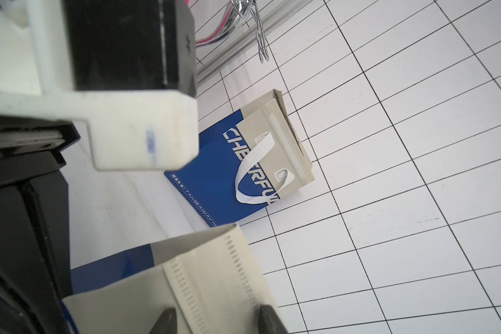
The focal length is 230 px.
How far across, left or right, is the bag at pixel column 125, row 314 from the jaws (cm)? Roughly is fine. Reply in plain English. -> The lateral move that lines the hand up with the bag at pixel column 125, row 314 is 4 cm to the left.
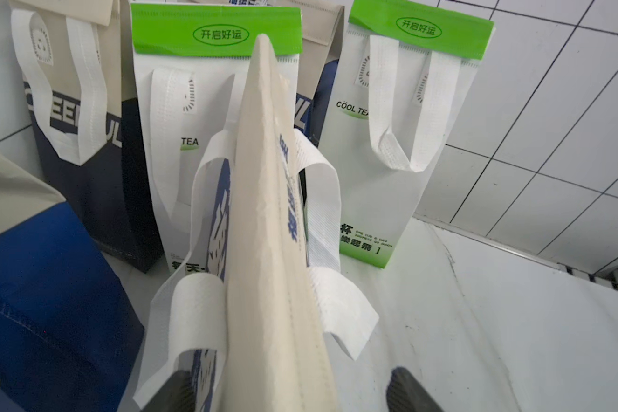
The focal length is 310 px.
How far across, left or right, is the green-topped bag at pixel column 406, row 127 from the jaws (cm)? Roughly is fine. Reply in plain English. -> The lateral move that lines the hand up with the green-topped bag is 12 cm to the right.
